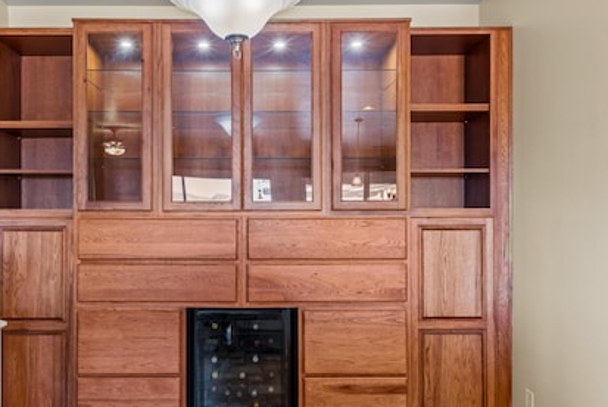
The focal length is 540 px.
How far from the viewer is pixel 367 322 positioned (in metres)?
2.92

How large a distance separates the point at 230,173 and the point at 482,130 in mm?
1516

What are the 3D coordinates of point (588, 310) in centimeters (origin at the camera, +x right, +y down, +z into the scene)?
(121, 46, 247)

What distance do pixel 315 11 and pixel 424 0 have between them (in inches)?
26.5

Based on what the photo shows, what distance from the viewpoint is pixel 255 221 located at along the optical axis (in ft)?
9.43

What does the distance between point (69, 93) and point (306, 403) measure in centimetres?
232

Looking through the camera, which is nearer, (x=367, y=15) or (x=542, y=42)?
(x=542, y=42)

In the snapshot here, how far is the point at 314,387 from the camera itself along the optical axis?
2.87 meters

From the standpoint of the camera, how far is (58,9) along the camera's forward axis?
3306mm

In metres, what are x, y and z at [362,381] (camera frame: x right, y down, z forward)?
(0.30, 0.94, 2.90)

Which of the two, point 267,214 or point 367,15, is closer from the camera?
point 267,214

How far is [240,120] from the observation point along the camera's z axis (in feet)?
9.53

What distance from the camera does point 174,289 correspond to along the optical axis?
2810 mm

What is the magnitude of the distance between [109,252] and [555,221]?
2.22m

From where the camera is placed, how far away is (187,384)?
285cm

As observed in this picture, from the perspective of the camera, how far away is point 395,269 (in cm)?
294

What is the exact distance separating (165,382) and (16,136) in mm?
1735

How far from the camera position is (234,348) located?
287cm

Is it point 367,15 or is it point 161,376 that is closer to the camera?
point 161,376

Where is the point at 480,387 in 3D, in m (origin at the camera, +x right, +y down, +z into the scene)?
(0.97, 1.02, 3.13)

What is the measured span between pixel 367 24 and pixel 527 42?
0.83m
